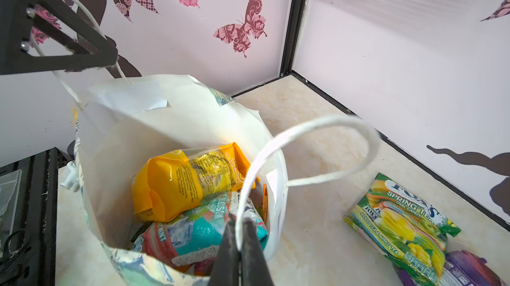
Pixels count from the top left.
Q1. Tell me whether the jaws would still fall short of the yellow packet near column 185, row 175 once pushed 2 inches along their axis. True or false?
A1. true

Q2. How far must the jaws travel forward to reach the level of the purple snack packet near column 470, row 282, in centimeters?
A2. 8.9 centimeters.

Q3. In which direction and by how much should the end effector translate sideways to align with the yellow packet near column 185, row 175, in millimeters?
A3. 61 millimeters left or so.

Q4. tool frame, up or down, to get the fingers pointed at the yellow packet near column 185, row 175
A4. You'd move down.

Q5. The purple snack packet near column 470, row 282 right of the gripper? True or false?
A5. true

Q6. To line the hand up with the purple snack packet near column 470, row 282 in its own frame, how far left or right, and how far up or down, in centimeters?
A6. It's 33.2 centimeters right and 24.0 centimeters down.

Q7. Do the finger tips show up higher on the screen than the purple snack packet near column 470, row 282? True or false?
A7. True.

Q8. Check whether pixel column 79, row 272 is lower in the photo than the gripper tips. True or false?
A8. True.

